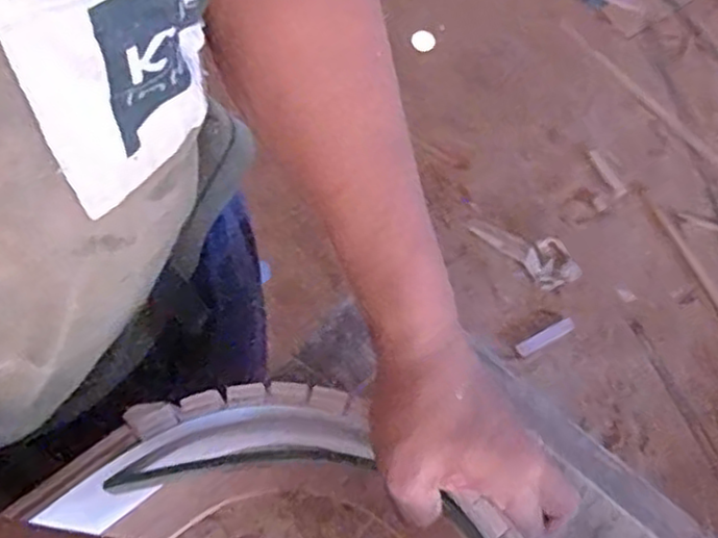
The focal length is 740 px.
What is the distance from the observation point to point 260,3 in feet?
1.15

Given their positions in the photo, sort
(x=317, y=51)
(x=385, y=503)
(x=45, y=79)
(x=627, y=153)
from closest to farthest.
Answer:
(x=45, y=79), (x=317, y=51), (x=385, y=503), (x=627, y=153)

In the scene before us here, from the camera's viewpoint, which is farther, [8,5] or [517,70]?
[517,70]

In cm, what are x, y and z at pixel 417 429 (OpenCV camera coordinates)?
(3.0, 8.1, 36.5)

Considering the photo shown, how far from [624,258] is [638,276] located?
45mm

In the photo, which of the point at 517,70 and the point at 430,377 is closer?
the point at 430,377

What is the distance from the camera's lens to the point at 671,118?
1.55 meters

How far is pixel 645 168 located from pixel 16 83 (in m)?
1.48

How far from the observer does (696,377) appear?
1303 mm

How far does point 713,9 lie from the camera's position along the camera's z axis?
5.430 feet

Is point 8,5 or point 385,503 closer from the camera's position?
point 8,5

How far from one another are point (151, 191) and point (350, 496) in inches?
9.94

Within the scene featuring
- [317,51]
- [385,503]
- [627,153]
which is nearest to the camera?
[317,51]

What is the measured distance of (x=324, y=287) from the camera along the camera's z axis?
549 mm

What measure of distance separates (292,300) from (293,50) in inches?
8.88

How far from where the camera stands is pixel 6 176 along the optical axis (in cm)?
25.2

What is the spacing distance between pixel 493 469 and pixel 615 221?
3.987ft

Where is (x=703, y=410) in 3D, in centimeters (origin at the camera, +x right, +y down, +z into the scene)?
(62.7, 25.7, 127.5)

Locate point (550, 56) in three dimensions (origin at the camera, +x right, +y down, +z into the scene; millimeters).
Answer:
(438, -480, 1662)

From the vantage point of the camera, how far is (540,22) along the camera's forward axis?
5.577 feet

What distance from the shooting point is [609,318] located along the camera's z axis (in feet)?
4.53

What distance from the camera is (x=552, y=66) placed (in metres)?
1.65

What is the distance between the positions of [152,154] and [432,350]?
160 millimetres
